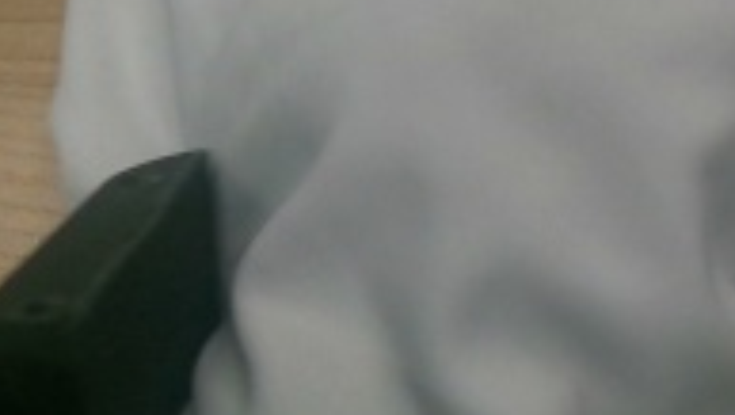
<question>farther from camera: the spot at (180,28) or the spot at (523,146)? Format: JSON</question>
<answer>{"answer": "spot at (180,28)"}</answer>
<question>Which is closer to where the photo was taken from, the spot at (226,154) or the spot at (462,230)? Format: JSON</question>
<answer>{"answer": "spot at (462,230)"}</answer>
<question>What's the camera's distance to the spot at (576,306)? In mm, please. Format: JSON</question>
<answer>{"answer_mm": 68}</answer>
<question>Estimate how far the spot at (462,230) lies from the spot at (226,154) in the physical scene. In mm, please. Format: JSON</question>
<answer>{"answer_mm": 33}</answer>
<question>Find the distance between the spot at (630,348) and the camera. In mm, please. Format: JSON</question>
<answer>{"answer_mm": 68}</answer>
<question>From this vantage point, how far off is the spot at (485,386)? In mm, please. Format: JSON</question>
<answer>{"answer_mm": 67}</answer>
